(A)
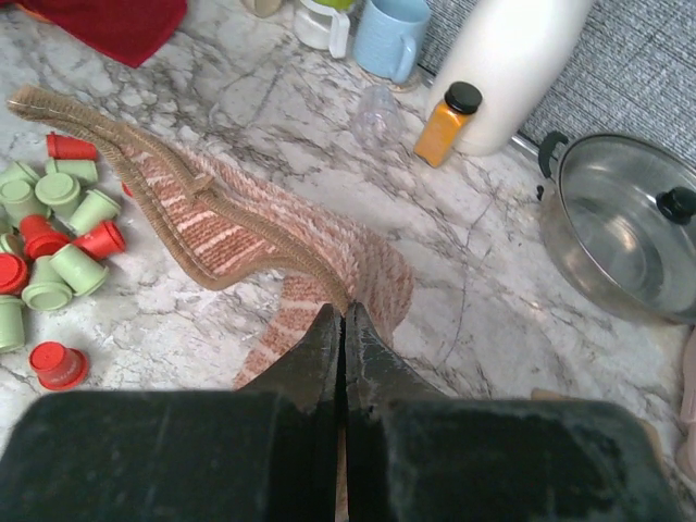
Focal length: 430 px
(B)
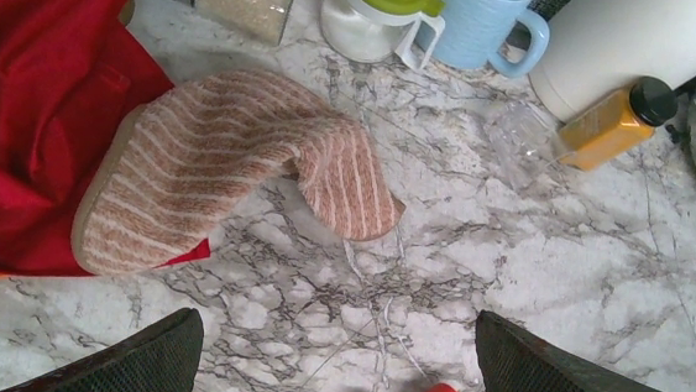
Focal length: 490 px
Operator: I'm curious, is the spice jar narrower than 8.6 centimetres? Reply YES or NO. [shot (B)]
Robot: YES
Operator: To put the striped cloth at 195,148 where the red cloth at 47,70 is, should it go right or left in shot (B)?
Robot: left
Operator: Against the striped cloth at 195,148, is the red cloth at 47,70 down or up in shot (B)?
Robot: up
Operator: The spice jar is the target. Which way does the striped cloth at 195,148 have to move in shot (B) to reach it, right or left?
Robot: right
